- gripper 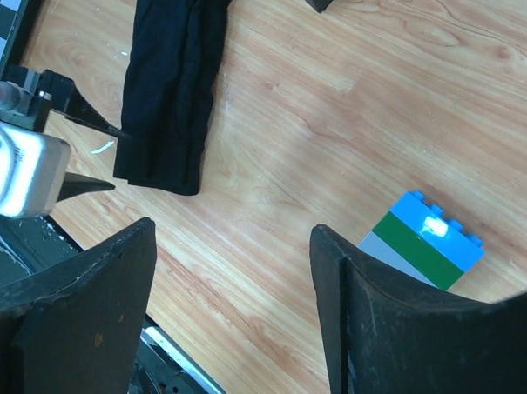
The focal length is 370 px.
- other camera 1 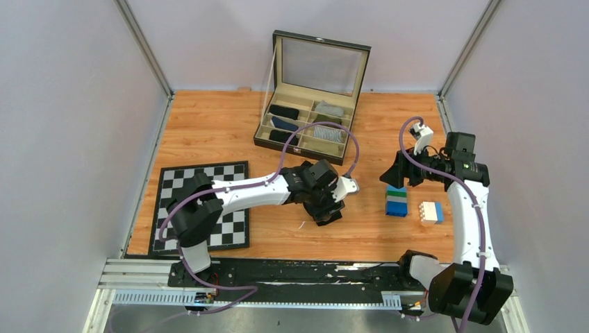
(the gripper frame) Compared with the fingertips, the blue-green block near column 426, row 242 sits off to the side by 131 mm right.
